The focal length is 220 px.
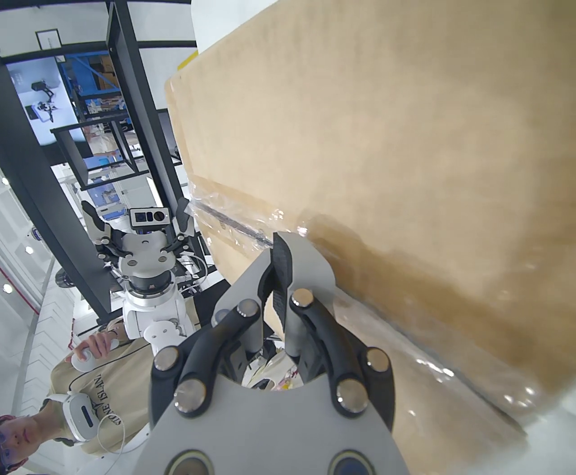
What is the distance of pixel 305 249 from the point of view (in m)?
0.10

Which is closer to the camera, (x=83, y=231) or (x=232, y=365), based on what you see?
(x=232, y=365)

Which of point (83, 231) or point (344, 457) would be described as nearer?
point (344, 457)

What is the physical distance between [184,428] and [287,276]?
0.06m

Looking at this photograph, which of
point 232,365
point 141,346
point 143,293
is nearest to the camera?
point 232,365

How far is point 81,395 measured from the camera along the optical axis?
66.9 centimetres

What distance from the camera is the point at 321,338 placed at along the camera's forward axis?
0.233 ft

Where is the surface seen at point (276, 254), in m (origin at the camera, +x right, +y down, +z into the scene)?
(-0.001, 0.009, 0.109)

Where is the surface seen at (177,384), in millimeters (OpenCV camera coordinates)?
(-31, 44, 66)

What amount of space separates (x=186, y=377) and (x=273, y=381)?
1450mm

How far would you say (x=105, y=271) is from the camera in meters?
0.78

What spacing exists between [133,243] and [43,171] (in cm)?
58.8

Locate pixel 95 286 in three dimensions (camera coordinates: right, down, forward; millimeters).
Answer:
(-533, 137, 624)

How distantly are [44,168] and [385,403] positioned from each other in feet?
3.13

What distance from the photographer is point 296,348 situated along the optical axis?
90 millimetres

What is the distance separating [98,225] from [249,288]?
269mm

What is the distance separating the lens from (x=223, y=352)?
0.234 ft

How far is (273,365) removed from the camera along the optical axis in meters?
1.32

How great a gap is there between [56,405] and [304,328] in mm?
1096

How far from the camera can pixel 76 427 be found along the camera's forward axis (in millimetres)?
611

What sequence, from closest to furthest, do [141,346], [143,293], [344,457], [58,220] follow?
1. [344,457]
2. [143,293]
3. [58,220]
4. [141,346]

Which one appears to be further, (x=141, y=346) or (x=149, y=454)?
(x=141, y=346)

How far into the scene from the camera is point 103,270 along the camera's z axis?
781 mm
